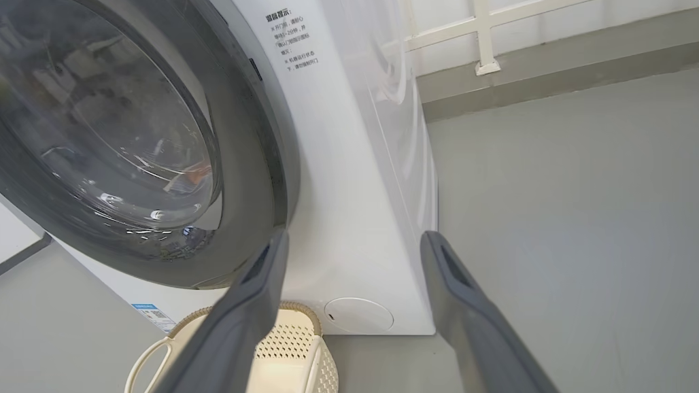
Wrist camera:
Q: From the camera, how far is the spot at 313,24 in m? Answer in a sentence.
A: The depth is 0.245 metres.
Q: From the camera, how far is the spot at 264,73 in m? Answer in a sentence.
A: The depth is 0.267 metres.
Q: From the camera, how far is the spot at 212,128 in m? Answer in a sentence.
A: The depth is 0.294 metres.
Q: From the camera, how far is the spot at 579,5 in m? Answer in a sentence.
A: The depth is 0.905 metres.
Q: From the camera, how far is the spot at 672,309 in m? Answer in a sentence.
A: The depth is 0.414 metres.
